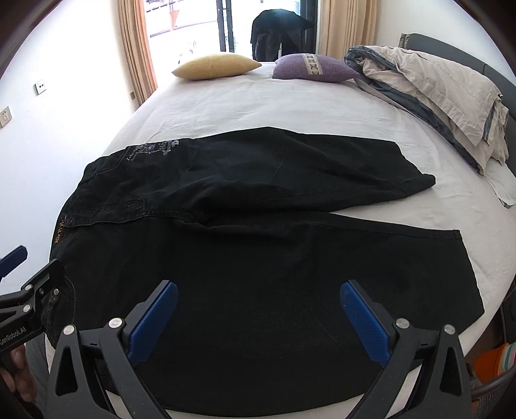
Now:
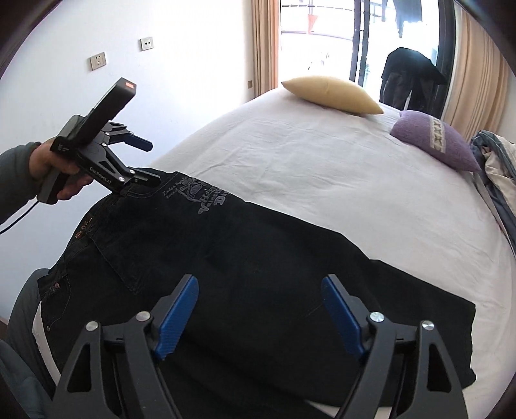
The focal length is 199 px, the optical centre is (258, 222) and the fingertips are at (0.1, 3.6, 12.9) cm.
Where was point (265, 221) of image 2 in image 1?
[215, 140]
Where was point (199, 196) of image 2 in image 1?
[157, 148]
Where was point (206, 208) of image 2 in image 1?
[168, 150]
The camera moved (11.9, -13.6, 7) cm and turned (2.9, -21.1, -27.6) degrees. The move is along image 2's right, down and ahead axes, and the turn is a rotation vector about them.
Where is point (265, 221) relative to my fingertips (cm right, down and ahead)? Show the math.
In image 1: (215, 140)
Lens distortion: too large to triangulate
Depth ≈ 30.6 cm
Right of the camera = (x - centre x) × depth / focal length = (265 - 258) × 30.6 / 199 = 1.1 cm
Down from the camera = (y - centre y) × depth / focal length = (221 - 222) × 30.6 / 199 = -0.2 cm
Offset = (right, down, depth) - fingertips = (1.1, -0.2, 30.6) - (0.1, 3.6, 12.9) = (1.0, -3.8, 17.7) cm
Between the fingers? no
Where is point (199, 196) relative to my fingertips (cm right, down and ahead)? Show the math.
In image 1: (157, 148)
Lens distortion: too large to triangulate
Depth ≈ 32.9 cm
Right of the camera ≈ -10.1 cm
Down from the camera ≈ -4.4 cm
Offset = (right, down, depth) - fingertips = (-10.1, -4.4, 32.9) - (0.1, 3.6, 12.9) = (-10.2, -8.0, 20.0) cm
Between the fingers? no
